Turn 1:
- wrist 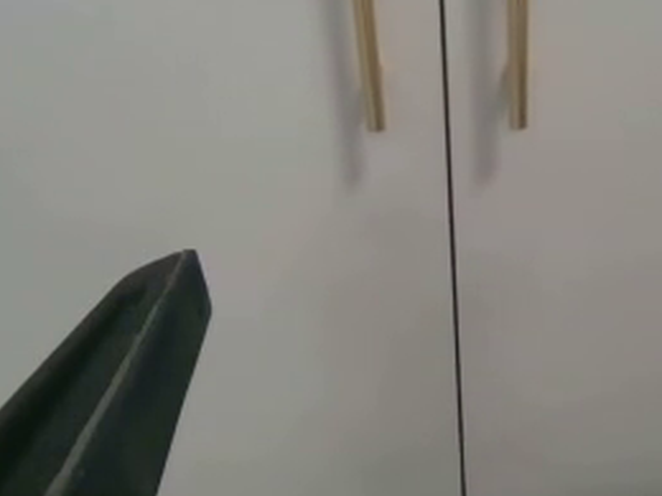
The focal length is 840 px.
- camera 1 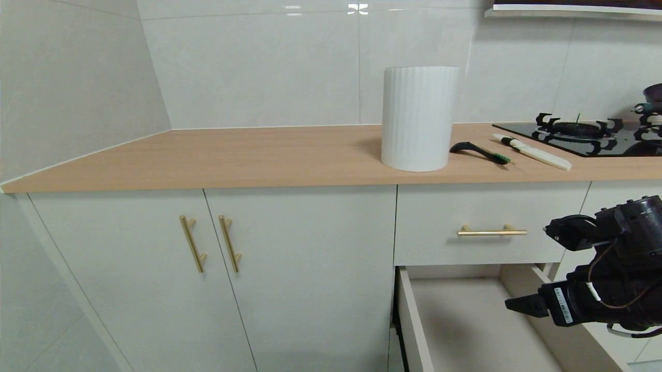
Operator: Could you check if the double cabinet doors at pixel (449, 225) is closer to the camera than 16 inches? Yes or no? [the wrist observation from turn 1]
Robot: no
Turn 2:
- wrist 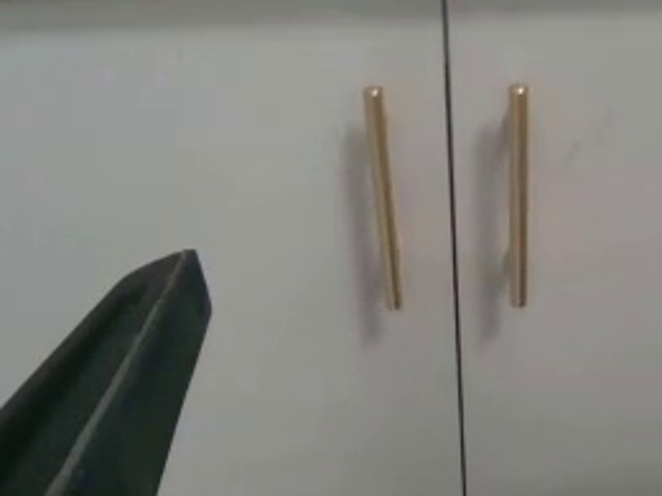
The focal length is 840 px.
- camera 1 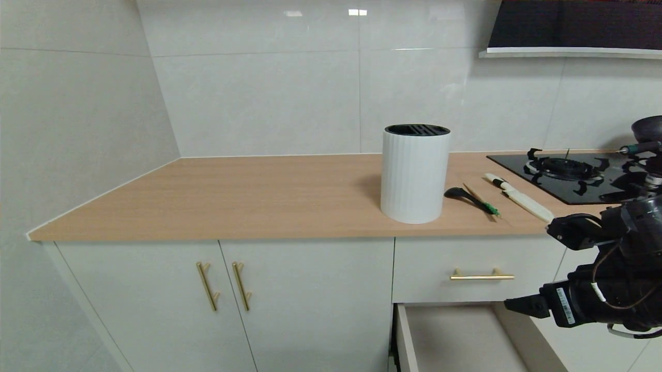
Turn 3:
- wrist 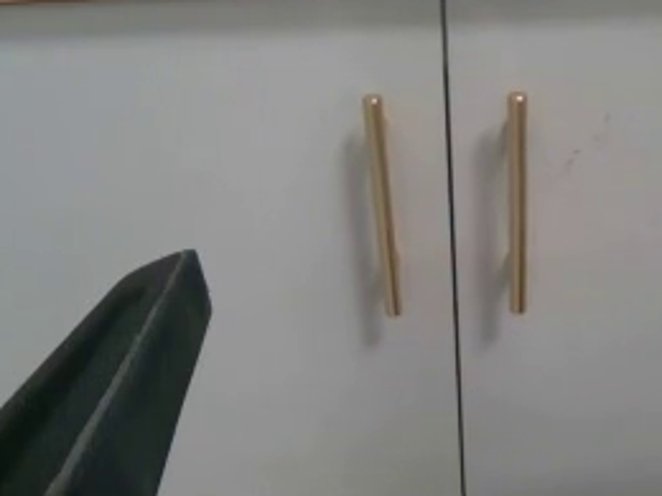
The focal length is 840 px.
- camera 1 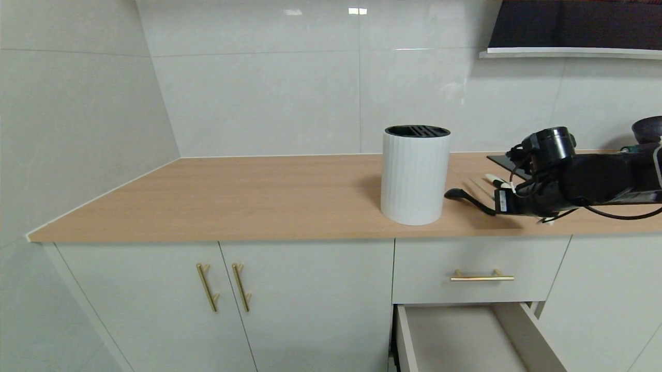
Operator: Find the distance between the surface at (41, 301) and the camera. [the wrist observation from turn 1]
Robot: The surface at (41, 301) sits about 22.9 inches away.
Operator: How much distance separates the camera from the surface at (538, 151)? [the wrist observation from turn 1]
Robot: The camera is 19.2 inches from the surface at (538, 151).
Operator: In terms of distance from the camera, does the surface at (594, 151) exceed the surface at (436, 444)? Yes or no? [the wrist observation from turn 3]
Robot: no
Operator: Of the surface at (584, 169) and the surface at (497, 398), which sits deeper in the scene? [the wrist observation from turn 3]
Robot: The surface at (497, 398).
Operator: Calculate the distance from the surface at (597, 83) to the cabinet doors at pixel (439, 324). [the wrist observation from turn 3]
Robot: About 7.5 inches.
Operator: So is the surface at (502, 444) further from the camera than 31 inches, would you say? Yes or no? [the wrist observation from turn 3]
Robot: no
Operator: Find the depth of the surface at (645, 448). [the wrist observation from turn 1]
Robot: Around 23.5 inches.
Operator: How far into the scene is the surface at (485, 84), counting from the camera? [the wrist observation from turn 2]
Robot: Around 18.4 inches.
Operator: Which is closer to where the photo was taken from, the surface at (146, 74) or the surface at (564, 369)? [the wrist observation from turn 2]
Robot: The surface at (146, 74) sits closer.
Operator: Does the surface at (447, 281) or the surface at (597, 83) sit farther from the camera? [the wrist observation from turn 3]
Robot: The surface at (447, 281), I'd say.
